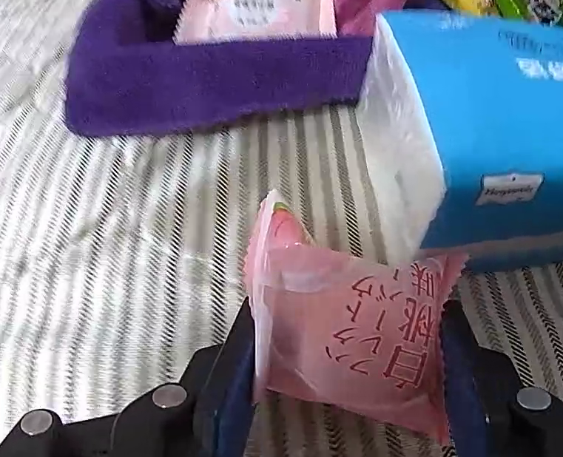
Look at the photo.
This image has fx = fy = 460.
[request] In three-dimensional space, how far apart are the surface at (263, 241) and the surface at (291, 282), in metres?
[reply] 0.013 metres.
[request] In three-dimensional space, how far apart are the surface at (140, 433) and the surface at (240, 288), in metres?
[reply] 0.082 metres.
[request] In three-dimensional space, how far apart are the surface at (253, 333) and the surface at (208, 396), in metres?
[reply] 0.023 metres.
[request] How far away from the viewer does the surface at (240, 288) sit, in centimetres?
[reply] 15.0 centimetres.
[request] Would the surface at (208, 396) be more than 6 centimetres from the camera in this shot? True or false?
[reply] True.
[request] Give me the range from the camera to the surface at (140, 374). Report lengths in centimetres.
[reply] 13.2 centimetres.
